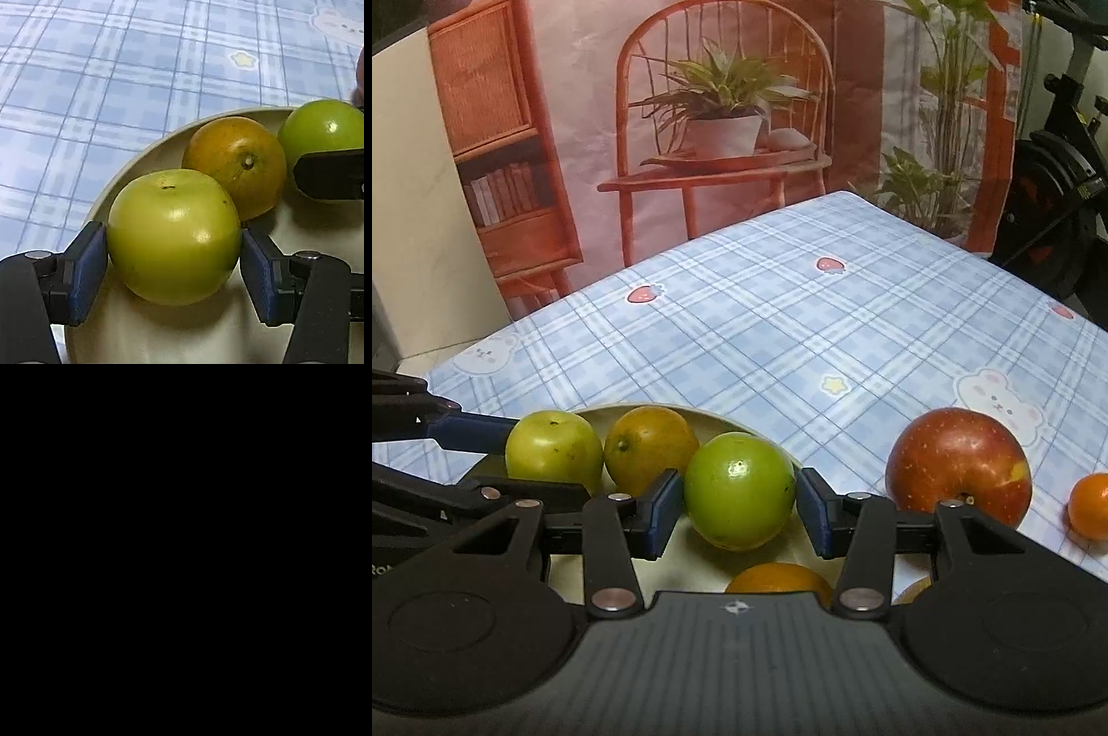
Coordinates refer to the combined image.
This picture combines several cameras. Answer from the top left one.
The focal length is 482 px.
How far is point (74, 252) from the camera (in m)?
0.120
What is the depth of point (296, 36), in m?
0.330
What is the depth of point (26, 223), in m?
0.199
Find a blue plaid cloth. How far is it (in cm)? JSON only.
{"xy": [52, 47], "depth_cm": 28.8}
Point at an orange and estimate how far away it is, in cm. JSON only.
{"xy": [235, 165], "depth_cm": 17.8}
